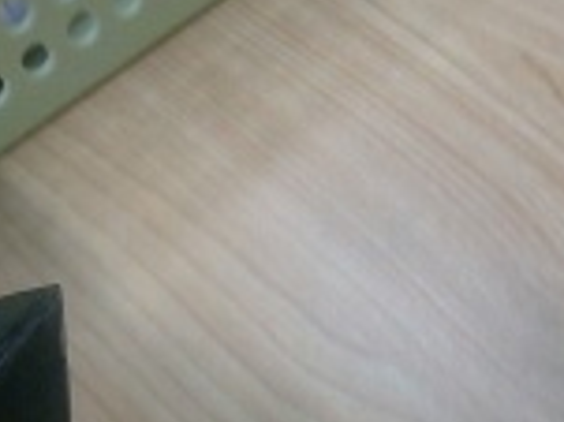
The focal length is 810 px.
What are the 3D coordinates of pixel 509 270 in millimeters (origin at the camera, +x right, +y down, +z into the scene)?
(54, 14, 192)

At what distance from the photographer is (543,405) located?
172 millimetres

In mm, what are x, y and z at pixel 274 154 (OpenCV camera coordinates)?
(-2, -15, 222)

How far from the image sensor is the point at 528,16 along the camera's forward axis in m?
0.240

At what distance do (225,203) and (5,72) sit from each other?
0.067 m

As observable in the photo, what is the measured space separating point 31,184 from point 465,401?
0.130 m

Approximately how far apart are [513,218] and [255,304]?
0.067 meters

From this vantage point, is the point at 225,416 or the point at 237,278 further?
the point at 237,278

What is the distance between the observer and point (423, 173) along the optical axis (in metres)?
0.212

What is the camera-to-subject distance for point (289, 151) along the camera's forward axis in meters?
0.222

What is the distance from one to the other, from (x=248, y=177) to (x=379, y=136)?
0.037m

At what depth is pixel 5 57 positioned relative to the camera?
0.214 m

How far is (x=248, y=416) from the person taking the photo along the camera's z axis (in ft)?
0.587

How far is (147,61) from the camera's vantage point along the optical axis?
0.248 m

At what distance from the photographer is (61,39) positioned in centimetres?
22.3

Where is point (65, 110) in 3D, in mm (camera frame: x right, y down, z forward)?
(-63, -29, 240)

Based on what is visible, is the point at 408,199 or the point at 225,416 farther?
the point at 408,199

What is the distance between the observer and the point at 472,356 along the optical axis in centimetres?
18.1

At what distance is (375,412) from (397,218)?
5.2 centimetres

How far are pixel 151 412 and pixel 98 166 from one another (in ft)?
0.249
